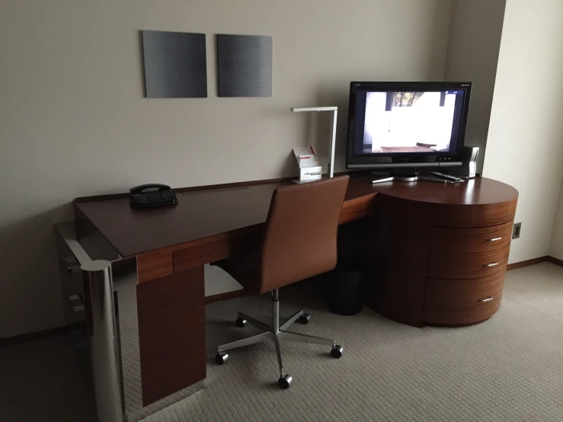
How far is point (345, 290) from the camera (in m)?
2.691
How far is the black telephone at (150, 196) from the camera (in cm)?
225.2
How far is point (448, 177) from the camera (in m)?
2.889
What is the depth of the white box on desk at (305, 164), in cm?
277.3
